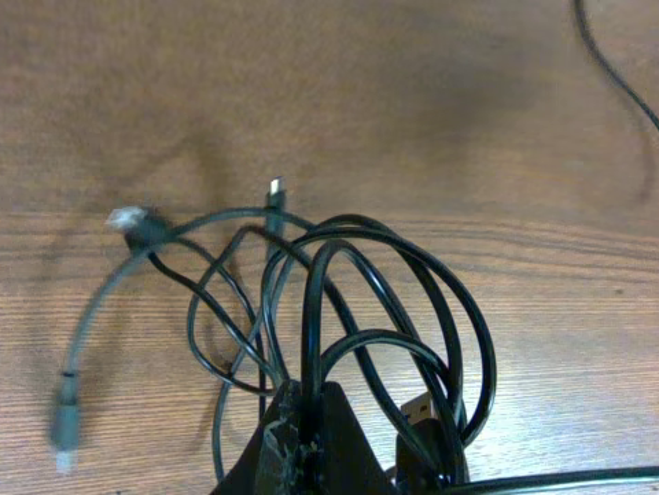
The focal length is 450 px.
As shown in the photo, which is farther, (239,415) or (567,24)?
(567,24)

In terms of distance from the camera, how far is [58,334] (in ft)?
0.671

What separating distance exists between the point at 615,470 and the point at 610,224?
0.180 metres

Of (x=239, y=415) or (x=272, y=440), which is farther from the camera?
(x=239, y=415)

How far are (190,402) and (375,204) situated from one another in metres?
0.149

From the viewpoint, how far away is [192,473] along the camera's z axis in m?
0.225

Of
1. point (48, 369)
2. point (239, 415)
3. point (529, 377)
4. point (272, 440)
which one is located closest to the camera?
point (272, 440)

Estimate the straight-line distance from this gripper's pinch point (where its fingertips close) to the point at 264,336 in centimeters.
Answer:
14.8

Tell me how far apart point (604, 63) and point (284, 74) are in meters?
0.252

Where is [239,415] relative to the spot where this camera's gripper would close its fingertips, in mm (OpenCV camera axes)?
(-45, 55, 139)

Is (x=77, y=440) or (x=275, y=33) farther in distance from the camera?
(x=275, y=33)

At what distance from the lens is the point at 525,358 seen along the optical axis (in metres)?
0.304

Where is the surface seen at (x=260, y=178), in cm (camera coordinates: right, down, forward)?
(-3.8, -3.8, 24.1)

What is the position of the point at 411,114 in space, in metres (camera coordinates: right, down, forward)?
(0.050, -0.082, 0.275)

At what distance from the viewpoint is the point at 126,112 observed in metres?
0.217

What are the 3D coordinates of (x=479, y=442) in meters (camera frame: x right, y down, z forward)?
(0.097, 0.126, 0.290)

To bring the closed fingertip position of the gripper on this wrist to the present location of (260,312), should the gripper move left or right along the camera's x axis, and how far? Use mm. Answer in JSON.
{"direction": "left", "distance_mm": 34}

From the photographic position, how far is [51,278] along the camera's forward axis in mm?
204

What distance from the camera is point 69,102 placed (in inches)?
8.19

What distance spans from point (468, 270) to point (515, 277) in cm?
3.9

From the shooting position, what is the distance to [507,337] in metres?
0.299

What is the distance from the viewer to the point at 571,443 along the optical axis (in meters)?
0.319

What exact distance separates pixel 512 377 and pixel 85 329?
260mm

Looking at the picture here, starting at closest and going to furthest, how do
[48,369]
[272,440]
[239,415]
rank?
[272,440] → [48,369] → [239,415]

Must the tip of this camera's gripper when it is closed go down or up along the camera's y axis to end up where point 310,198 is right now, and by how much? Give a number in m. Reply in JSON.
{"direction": "up", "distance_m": 0.061}

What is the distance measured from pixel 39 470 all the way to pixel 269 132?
0.199 m

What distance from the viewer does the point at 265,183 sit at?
0.793ft
